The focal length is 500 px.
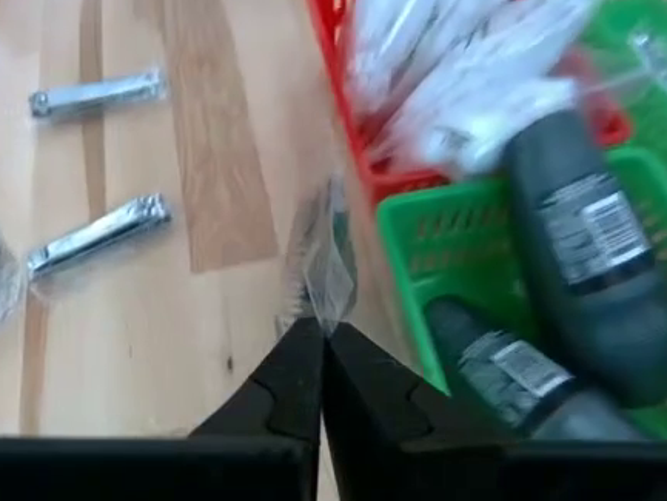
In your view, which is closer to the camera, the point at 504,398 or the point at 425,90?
the point at 504,398

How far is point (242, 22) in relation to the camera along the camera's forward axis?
0.340 m

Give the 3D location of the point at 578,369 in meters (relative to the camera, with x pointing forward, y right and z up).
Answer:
(0.200, 0.091, -0.045)

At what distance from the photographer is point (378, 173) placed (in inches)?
8.71

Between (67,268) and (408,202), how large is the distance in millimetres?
179

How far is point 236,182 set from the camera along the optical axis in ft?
0.905

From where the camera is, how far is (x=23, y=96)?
12.17 inches

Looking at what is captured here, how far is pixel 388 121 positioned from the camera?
0.234 meters

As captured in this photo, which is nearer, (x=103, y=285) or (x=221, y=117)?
(x=103, y=285)

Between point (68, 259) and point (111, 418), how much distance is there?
0.086 meters

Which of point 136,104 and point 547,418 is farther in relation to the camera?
point 136,104

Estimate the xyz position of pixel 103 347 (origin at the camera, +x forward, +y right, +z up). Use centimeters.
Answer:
(22.9, -11.1, -4.7)

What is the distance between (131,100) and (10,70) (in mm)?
102

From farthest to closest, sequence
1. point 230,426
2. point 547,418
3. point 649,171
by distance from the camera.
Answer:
point 649,171 → point 547,418 → point 230,426

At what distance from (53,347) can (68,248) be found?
0.050 meters

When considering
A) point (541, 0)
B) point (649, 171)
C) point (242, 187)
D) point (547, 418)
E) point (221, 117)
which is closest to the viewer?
point (547, 418)

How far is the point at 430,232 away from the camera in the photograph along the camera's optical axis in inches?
8.59

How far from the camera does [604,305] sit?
186mm

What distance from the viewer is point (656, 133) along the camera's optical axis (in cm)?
24.3

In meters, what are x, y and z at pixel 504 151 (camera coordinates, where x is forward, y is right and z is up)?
(0.194, 0.063, 0.037)

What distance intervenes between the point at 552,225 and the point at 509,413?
0.069 metres

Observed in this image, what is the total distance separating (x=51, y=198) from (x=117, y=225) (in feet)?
0.192

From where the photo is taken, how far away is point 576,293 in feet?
0.616
